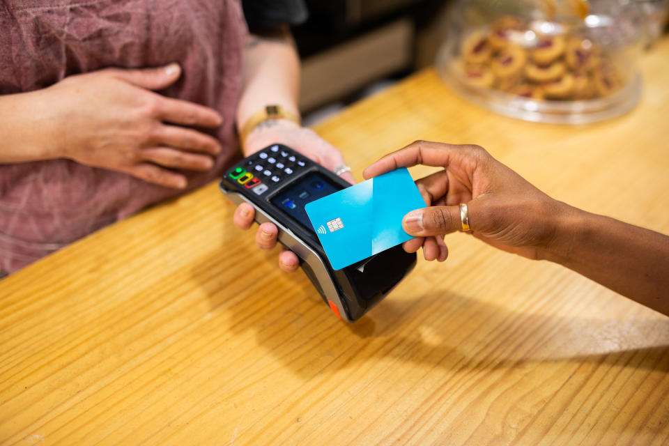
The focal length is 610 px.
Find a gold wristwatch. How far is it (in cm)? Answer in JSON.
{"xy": [264, 117], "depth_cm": 60.1}
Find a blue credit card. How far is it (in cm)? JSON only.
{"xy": [364, 217], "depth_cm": 46.3}
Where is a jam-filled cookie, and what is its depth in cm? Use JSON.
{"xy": [544, 72], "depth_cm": 72.0}
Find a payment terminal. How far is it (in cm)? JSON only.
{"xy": [286, 210], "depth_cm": 48.5}
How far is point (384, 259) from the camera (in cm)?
46.4
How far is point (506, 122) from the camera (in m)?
0.717
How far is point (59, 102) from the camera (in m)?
0.505
